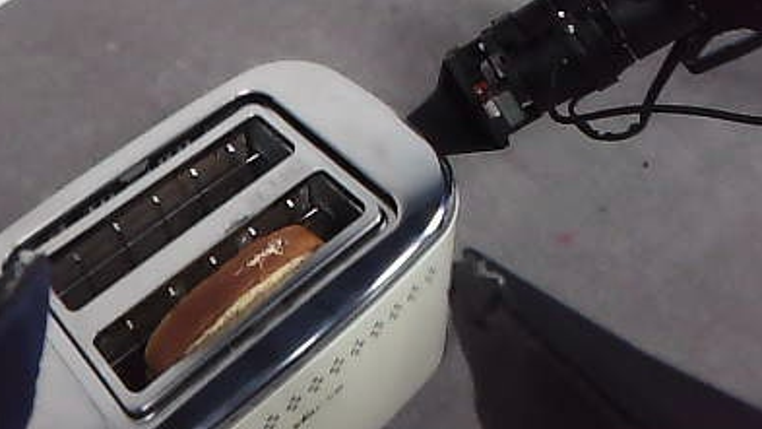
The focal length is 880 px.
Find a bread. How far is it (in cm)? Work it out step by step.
Location: (235, 288)
Opposite edges: (146, 360), (310, 229)
Size in the image = √((310 - 146)² + (360 - 229)²) = 210 px
Physical size ≈ 10.1 cm
Depth = focal length × physical size / size in the image = 880 × 10.1 / 210 = 42.3 cm
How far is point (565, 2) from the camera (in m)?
0.529
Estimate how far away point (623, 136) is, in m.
0.659
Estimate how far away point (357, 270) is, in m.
0.406
